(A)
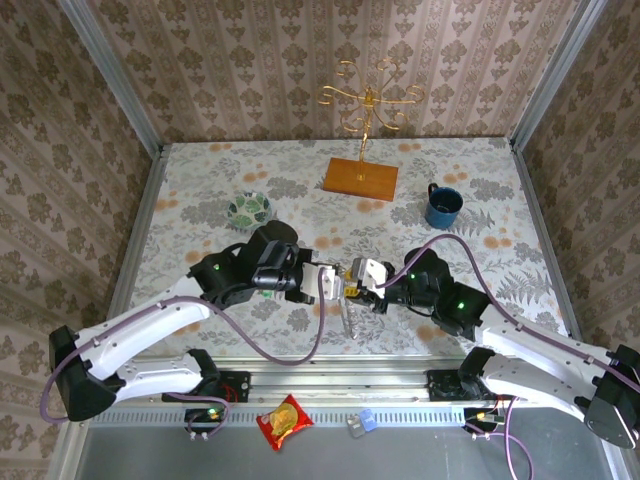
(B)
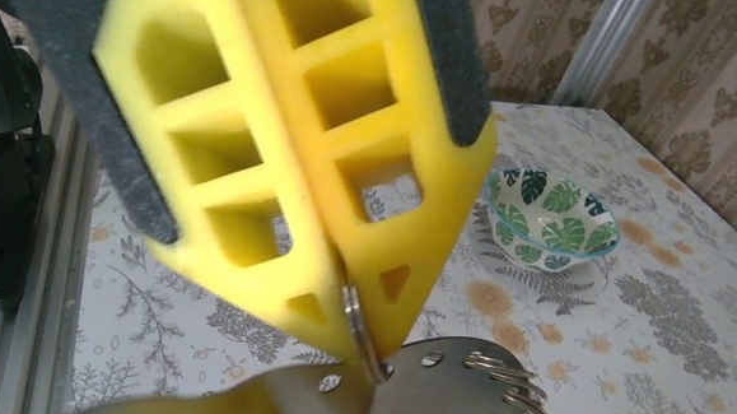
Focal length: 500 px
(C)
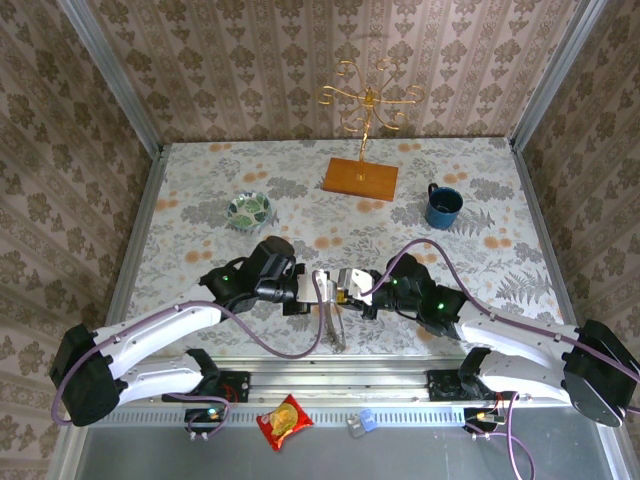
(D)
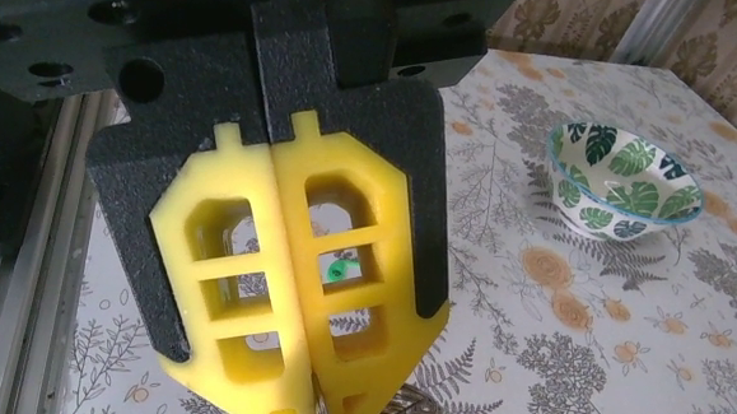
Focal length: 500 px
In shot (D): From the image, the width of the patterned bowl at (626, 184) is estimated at 0.12 m.
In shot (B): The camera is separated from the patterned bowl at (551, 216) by 0.49 m.
